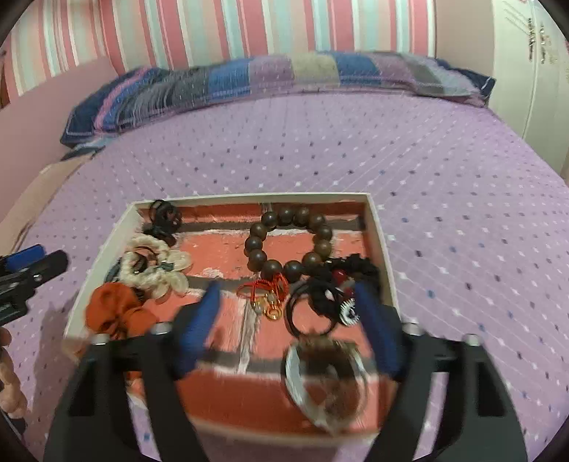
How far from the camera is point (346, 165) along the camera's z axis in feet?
1.125

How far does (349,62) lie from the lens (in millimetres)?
657

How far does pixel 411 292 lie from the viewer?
194 mm

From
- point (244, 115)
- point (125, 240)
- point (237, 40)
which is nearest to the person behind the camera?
point (125, 240)

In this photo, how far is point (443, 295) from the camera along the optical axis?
0.183m

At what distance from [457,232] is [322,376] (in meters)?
0.238

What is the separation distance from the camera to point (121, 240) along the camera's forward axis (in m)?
0.263

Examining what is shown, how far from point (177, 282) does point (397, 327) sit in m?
0.208

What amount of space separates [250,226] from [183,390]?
19.8 cm

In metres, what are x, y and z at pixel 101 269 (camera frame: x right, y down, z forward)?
(-0.239, 0.052, 0.221)

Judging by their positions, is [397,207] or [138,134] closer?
[397,207]

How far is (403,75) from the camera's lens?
651 mm

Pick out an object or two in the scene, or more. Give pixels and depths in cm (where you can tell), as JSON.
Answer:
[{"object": "cream scrunchie", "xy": [156, 269]}, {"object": "orange scrunchie", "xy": [116, 312], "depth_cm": 15.6}, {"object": "purple bed cover", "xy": [449, 198], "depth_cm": 27.2}, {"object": "small black hair tie", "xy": [163, 217]}, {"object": "shallow white box", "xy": [376, 229], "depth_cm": 21.0}]

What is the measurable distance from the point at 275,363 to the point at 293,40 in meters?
1.519

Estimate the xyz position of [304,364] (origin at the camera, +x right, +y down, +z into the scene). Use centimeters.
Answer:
(1.6, 10.9, 16.1)

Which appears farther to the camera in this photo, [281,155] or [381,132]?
[381,132]

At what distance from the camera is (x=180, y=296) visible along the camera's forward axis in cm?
21.5

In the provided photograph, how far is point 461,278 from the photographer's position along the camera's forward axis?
0.622ft
